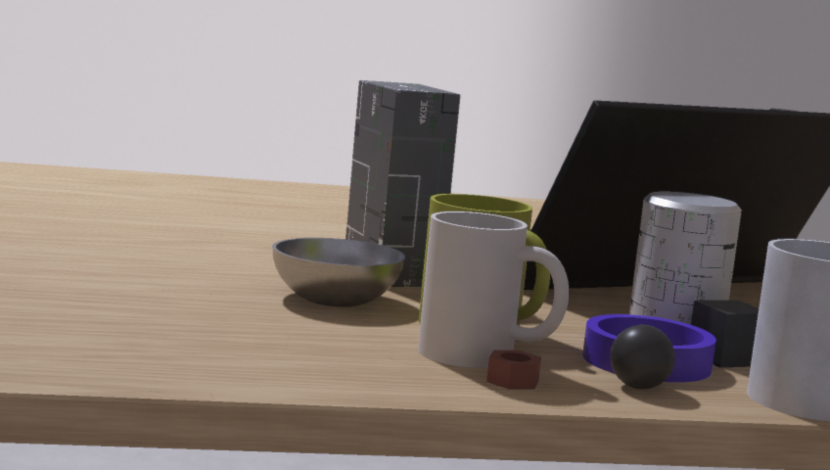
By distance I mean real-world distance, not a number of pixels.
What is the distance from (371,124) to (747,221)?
36.4 cm

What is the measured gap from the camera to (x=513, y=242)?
880 mm

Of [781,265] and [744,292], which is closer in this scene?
[781,265]

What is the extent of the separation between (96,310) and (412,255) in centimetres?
28.5

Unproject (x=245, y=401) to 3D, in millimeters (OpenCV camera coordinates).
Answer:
(-100, 98, 769)

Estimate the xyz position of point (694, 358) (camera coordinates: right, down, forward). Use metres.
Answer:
(0.192, 0.085, 0.900)

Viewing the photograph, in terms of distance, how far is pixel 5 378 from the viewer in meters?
0.77

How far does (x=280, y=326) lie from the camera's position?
3.103ft

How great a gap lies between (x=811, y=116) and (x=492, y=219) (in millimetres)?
371

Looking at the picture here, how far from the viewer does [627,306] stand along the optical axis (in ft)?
3.67

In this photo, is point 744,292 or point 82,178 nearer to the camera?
point 744,292

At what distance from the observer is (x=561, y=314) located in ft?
2.89

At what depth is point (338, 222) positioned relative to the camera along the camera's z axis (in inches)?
54.61

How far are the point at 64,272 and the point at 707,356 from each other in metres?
0.51

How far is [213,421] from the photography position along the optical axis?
0.77 metres

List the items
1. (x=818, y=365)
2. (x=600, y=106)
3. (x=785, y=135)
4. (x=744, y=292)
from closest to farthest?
(x=818, y=365) → (x=600, y=106) → (x=785, y=135) → (x=744, y=292)

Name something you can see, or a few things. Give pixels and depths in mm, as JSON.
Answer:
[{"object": "cube", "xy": [728, 329], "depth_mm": 943}, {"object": "laptop", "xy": [683, 159], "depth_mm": 1110}]

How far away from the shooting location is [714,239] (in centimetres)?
97.8
